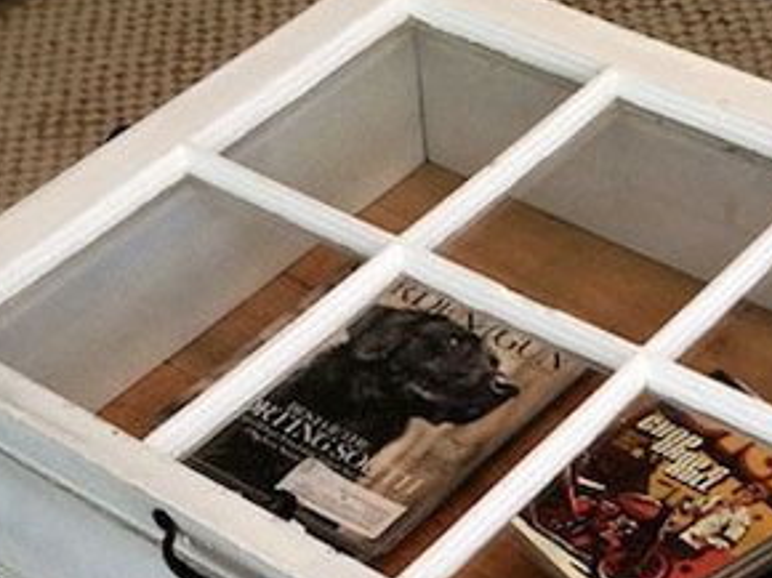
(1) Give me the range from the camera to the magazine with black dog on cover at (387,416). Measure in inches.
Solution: Around 103.8 inches.
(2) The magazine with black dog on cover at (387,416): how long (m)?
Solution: It comes to about 0.297 metres.
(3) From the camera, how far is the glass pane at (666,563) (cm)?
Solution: About 251.4 centimetres.
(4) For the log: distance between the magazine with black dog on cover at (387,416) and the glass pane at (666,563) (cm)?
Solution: About 29.2 centimetres apart.
